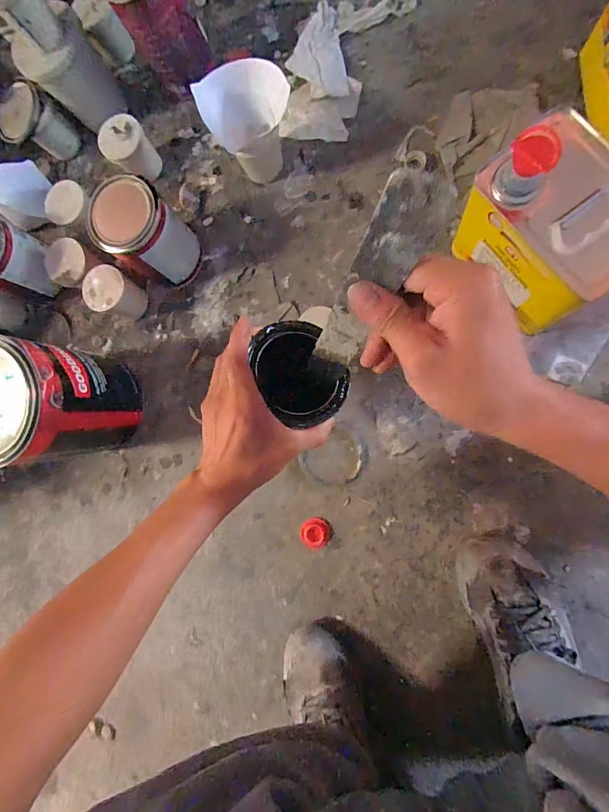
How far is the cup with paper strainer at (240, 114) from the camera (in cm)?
53.7
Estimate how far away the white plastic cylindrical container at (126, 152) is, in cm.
59.8
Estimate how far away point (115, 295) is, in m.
0.56
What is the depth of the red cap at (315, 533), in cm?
55.7
